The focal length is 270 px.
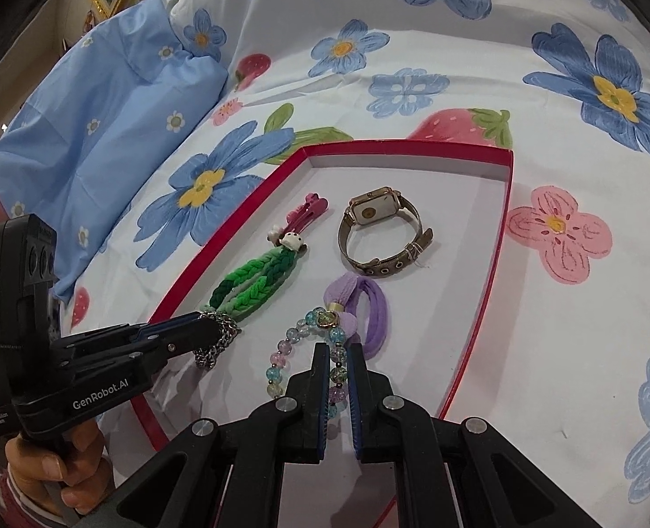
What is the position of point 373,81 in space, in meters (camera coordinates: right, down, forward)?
(0.065, -0.259, 0.317)

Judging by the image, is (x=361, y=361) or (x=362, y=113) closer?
(x=361, y=361)

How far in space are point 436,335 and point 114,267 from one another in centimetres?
43.3

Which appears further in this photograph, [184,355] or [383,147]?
[383,147]

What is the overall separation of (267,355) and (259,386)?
0.81 inches

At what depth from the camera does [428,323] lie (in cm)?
13.5

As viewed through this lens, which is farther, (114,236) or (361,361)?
(114,236)

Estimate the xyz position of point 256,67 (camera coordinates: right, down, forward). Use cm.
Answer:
(-15.4, -43.6, 47.1)

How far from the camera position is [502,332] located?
114 millimetres

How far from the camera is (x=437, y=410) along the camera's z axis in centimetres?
10.4

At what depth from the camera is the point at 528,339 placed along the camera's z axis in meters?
0.105

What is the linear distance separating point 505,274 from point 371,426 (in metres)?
0.119

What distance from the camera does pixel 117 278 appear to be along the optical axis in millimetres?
296

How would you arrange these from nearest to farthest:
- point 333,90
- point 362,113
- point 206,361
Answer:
point 206,361 < point 362,113 < point 333,90

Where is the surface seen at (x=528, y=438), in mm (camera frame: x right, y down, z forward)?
(92, 78, 77)

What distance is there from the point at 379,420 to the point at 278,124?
1.307 feet

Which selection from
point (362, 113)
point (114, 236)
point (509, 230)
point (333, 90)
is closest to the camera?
point (509, 230)

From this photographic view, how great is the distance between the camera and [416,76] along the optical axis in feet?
0.930

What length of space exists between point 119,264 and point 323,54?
47.4 cm

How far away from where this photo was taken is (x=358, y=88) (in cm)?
33.0

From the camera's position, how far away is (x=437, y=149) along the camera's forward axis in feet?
0.643

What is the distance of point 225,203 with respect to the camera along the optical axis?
29.3 cm

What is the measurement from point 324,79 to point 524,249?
382mm
